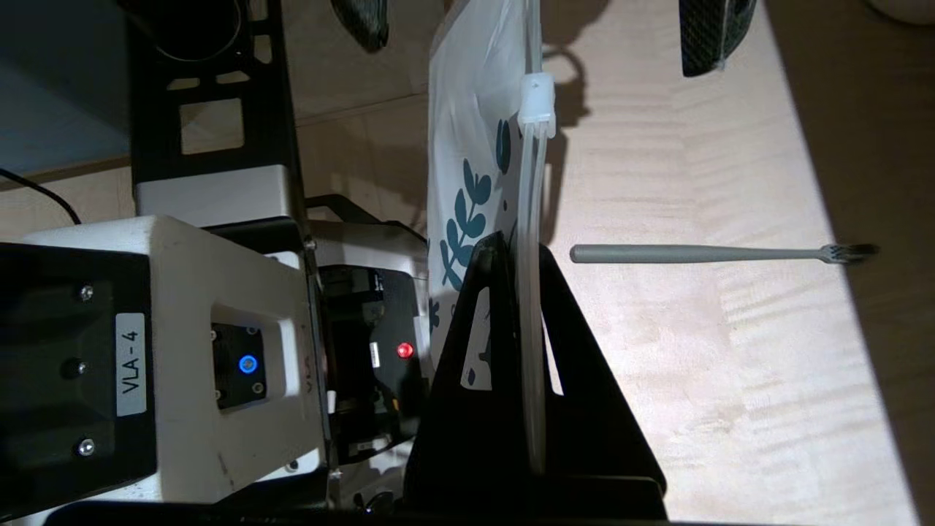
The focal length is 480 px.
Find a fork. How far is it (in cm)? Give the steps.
Position in the image: (701, 254)
Edges: (570, 253), (874, 253)
Apparent size = 874 - 570 = 304 px
Physical size ≈ 17.8 cm
Distance from the camera = focal length × physical size / apparent size = 480 × 17.8 / 304 = 28.1 cm
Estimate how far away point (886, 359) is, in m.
0.272
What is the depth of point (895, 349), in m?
0.273
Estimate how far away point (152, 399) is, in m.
0.192
